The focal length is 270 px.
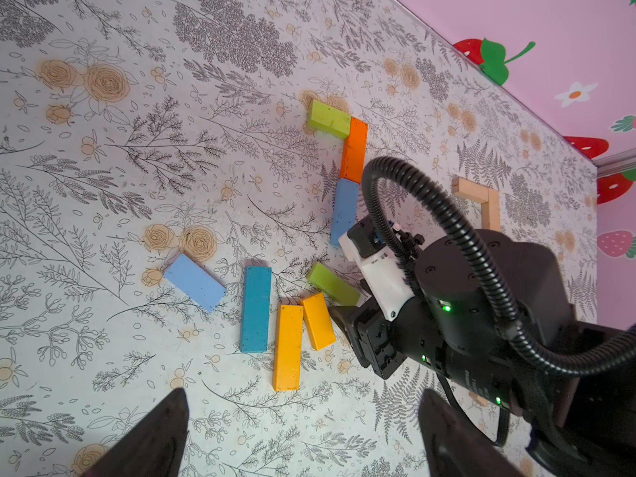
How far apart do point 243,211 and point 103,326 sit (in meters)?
0.174

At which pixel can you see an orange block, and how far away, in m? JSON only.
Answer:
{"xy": [354, 150], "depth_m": 0.381}

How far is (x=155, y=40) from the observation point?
0.985 ft

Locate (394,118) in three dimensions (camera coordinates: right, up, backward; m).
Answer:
(0.122, 0.180, -0.442)

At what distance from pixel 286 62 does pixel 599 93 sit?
62.9 cm

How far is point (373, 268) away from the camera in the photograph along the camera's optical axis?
0.241 meters

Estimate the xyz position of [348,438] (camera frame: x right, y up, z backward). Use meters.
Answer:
(0.038, -0.238, -0.332)

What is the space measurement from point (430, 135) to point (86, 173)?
486 millimetres

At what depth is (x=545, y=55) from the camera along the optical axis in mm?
520

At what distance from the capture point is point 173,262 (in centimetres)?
27.6

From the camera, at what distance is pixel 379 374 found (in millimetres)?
263

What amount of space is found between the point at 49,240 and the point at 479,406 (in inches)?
23.70

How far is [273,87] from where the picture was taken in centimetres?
35.6

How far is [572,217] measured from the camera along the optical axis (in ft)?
2.092

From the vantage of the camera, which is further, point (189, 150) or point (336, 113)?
point (336, 113)

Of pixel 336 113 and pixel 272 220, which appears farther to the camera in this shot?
pixel 336 113

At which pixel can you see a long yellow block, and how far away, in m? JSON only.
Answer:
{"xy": [287, 347], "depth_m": 0.303}

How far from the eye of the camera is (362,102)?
417mm

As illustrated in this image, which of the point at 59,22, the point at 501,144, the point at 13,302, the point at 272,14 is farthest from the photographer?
the point at 501,144

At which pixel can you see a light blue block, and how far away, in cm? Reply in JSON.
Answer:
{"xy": [344, 210], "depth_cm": 36.1}
